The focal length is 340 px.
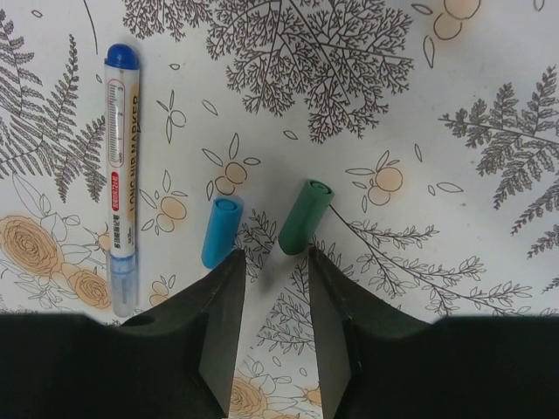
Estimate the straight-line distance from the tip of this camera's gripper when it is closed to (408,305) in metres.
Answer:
0.06

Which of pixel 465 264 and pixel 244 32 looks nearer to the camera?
pixel 244 32

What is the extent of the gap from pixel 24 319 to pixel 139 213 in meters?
0.14

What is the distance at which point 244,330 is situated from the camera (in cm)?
18.2

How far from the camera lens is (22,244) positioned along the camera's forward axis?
190 mm

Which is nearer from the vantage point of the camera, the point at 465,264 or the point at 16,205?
the point at 465,264

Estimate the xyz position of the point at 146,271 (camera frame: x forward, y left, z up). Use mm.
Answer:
(178, 70, -31)

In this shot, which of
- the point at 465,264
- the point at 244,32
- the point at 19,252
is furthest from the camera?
the point at 19,252

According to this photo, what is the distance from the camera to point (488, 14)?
0.333ft

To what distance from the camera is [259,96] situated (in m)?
0.13

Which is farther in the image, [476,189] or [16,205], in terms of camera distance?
[16,205]

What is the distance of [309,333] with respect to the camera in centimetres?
17.3

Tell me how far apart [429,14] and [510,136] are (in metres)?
0.05

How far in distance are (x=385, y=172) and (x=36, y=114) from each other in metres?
0.15

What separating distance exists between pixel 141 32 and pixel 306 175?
0.08m

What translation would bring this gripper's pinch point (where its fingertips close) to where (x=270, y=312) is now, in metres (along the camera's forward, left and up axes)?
(0.023, 0.003, -0.031)

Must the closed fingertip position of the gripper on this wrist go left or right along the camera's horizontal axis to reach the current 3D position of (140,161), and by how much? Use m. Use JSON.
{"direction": "left", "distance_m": 0.060}

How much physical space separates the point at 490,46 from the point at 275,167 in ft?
0.27

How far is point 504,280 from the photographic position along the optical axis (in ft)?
0.45

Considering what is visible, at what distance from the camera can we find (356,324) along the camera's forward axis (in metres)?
0.07

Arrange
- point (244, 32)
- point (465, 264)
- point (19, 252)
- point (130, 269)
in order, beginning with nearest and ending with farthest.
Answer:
point (244, 32)
point (465, 264)
point (130, 269)
point (19, 252)

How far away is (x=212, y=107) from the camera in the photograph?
0.434ft

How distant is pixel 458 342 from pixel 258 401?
0.20 metres

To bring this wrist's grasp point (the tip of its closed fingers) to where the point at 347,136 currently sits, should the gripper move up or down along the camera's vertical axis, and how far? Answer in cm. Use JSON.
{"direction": "up", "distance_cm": 4.7}

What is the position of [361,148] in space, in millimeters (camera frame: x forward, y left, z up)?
(127, -30, 24)

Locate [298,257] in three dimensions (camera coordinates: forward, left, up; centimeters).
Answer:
(15.4, -0.8, -2.0)

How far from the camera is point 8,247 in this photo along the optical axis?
19.4 cm
